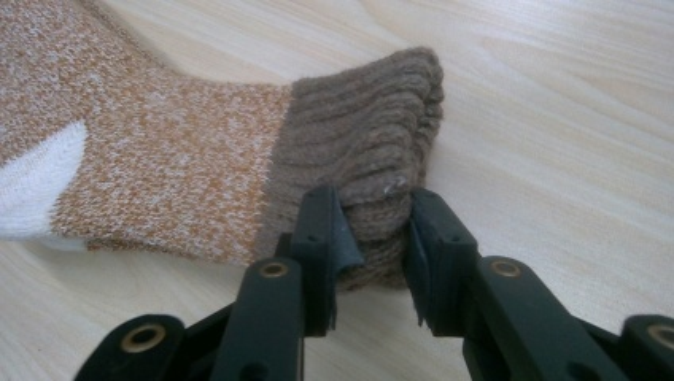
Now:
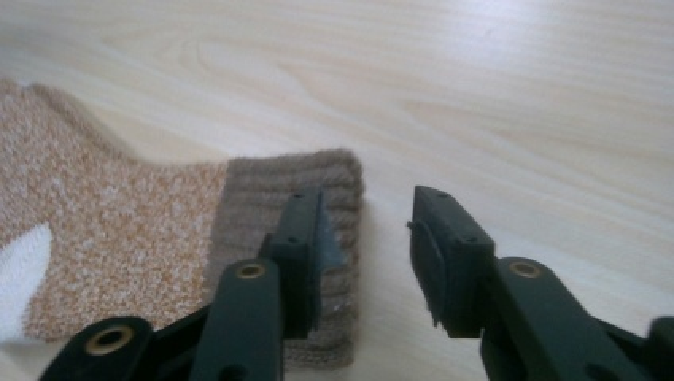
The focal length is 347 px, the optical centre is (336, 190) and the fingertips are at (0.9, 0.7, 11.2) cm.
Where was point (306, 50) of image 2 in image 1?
out of view
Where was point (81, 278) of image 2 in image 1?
[113, 178]
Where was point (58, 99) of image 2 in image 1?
[90, 1]
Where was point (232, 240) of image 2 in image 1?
[296, 159]
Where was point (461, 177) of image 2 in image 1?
[540, 120]
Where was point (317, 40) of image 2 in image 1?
out of view
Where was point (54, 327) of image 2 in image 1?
[82, 227]
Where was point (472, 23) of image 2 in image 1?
out of view
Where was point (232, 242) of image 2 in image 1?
[297, 161]
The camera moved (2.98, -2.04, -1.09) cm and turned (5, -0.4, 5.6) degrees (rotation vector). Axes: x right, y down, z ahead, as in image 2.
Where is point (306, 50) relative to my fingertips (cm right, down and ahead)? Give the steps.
Same point in image 1: out of view, so can't triangulate
Depth ≈ 22.2 cm
Right of the camera = (x − centre x) × depth ÷ focal length = (306 − 336) × 22.2 ÷ 347 = -1.9 cm
Down from the camera = (y − centre y) × depth ÷ focal length = (50 − 190) × 22.2 ÷ 347 = -9.0 cm
From the fingertips = (right, down, depth) − fingertips = (-1.9, -9.0, 22.2) − (0.9, 0.7, 11.2) = (-2.8, -9.7, 11.0) cm
If I closed now, would that point be between the fingertips? no
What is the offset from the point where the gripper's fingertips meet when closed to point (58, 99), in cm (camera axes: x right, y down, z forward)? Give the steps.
Same point in image 1: (90, 1)
Lens distortion: small
Corrected for the turn = (90, 1) rotated by (-5, 0.4, -5.6) degrees = (88, 63)
Parallax in y = 63 − 99 = -36 px
Pixels from centre = 63 − 190 = -127 px
Depth = (focal length × move down − pixels from centre × move ahead) ÷ parallax = (347 × (-2.04) − (-127) × (-1.09)) ÷ (-36) = (-707.88 − 138.43) ÷ (-36) = -846.31 ÷ (-36) = 23.5 cm
Right of the camera ≈ -19.1 cm
Down from the camera ≈ -6.2 cm
From the fingertips = (right, down, depth) − fingertips = (-19.1, -6.2, 23.5) − (0.9, 0.7, 11.2) = (-20.0, -6.9, 12.3) cm
If I closed now, would that point be between the fingertips? no
